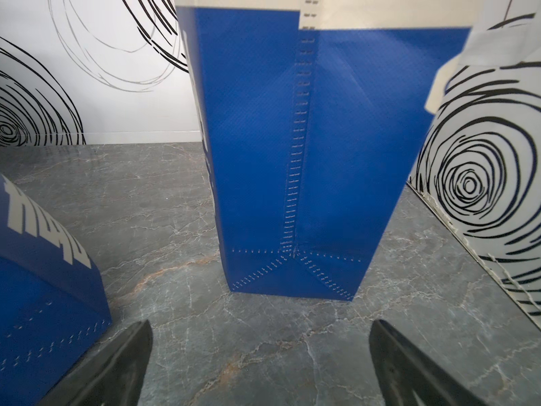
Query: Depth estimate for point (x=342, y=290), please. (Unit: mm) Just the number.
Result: 200
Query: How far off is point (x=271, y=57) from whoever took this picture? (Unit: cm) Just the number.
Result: 10.2
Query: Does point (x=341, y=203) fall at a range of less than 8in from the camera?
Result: Yes
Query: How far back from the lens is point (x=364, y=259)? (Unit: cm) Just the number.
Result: 17.5
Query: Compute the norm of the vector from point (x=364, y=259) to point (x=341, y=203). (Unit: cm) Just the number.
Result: 5.4
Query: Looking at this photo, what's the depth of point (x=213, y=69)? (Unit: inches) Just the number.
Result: 4.1
